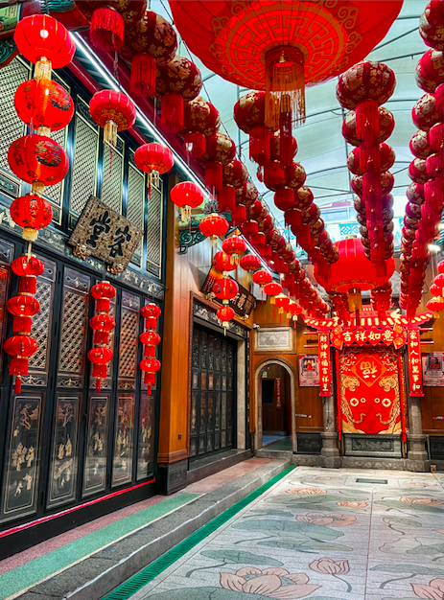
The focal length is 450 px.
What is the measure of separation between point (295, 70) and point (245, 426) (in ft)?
31.1

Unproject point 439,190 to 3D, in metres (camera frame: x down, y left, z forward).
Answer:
(-0.95, -1.88, 3.86)

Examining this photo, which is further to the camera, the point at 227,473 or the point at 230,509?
the point at 227,473

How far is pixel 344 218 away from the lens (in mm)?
11781

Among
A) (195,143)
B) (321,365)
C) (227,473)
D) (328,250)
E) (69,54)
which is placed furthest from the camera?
(321,365)

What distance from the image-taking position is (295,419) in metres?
10.9

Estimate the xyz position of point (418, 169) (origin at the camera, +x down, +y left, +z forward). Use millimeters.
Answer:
(-1113, -1672, 3797)

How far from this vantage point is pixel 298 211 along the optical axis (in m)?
4.54

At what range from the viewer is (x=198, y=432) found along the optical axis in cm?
841

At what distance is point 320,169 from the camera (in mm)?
8844

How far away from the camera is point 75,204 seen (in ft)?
15.5

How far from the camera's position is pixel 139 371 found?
5922 mm

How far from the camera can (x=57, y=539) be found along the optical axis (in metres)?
4.12

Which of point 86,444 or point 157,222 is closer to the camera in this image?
point 86,444

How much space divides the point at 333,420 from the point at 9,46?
9700 mm

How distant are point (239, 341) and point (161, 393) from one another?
16.1 ft

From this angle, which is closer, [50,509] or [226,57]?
[226,57]

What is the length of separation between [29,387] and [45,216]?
1645mm

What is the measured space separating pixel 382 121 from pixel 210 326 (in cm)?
594

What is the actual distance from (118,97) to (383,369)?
9.43 metres

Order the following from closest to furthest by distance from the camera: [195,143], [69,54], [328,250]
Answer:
[69,54]
[195,143]
[328,250]

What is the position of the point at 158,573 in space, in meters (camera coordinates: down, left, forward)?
(2.29, 0.53, 3.73)

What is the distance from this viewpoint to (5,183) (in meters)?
3.78
